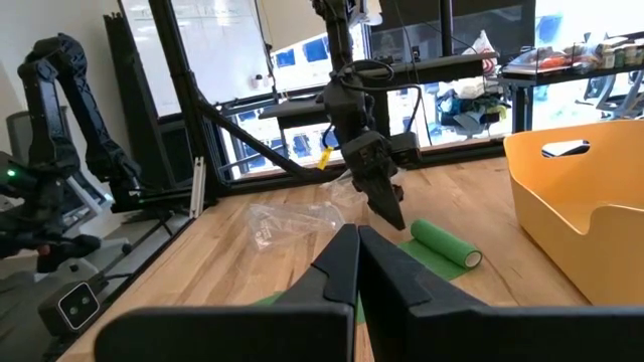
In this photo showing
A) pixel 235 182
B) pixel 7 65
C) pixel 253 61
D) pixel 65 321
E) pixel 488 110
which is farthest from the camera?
pixel 253 61

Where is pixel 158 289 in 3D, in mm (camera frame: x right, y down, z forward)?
(-241, 149, 458)

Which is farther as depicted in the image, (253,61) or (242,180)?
(253,61)

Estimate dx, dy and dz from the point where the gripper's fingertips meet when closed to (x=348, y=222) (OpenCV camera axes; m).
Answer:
(0.024, 0.048, 0.443)

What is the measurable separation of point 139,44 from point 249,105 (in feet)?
3.598

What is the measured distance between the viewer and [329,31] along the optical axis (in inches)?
22.40

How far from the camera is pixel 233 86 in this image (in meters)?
3.205

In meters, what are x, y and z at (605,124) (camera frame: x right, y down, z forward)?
(0.367, -0.079, 0.428)

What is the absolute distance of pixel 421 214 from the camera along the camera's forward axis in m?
0.537

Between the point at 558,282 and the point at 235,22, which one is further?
the point at 235,22

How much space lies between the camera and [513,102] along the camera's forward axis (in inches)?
94.80

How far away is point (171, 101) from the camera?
268.9 centimetres

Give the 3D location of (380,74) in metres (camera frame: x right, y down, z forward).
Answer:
(0.091, -0.189, 0.564)

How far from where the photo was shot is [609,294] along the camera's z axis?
269 mm

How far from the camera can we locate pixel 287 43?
3.498 meters

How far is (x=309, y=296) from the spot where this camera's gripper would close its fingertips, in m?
0.050

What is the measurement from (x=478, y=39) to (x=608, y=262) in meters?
3.457

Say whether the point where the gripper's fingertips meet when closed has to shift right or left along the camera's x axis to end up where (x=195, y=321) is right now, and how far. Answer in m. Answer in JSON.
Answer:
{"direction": "left", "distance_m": 0.025}

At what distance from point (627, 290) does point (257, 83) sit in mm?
3475

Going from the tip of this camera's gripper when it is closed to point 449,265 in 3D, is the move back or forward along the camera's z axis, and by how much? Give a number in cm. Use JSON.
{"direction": "forward", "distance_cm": 28.7}

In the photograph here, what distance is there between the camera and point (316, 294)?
6.2 cm

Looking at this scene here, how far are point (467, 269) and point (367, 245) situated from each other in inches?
13.61

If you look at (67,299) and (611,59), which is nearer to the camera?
(67,299)

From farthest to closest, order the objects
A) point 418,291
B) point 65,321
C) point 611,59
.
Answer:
point 611,59 > point 65,321 > point 418,291

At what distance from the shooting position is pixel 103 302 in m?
0.436

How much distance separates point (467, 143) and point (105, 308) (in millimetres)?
786

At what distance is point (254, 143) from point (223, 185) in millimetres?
134
